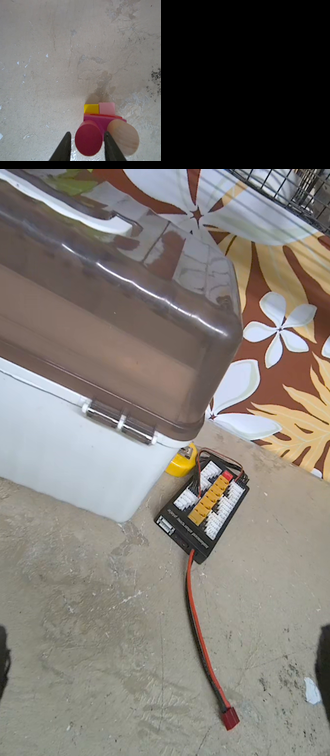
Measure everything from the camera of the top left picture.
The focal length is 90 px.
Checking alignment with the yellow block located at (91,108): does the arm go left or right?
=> right
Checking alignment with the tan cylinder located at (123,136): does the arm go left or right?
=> right
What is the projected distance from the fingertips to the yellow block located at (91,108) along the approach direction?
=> 7.9 cm
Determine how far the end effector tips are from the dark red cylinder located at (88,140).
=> 0.5 cm
